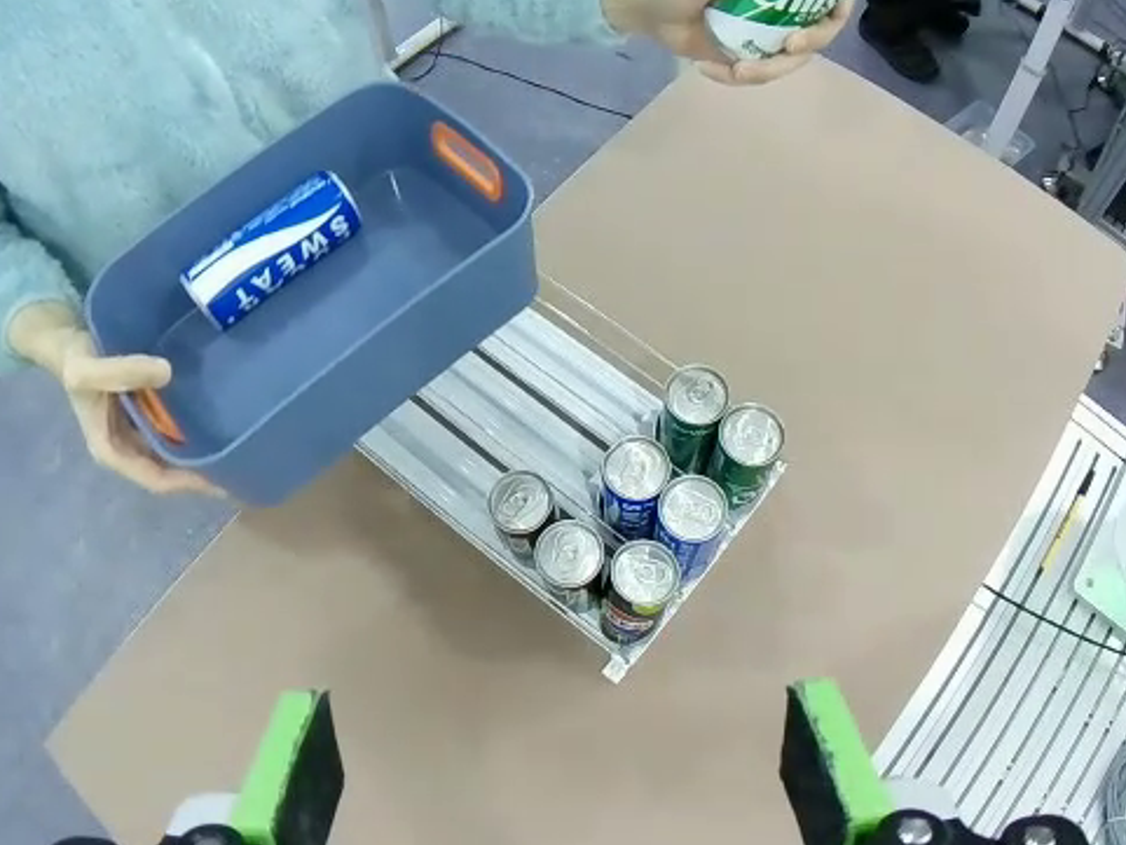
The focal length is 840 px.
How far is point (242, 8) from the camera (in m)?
0.58
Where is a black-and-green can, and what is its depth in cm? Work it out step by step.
Location: (696, 396)
Endpoints: (661, 413), (718, 423)
Size in pixels = sqrt((718 - 661)^2 + (423 - 413)^2) = 58 px
Real size ≈ 4.6 cm
Depth = focal length * real size / size in pixels = 840 * 4.6 / 58 = 66.6 cm
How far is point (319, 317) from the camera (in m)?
0.62
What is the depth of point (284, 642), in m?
0.73
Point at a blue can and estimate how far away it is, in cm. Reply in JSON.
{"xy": [286, 239], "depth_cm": 59.7}
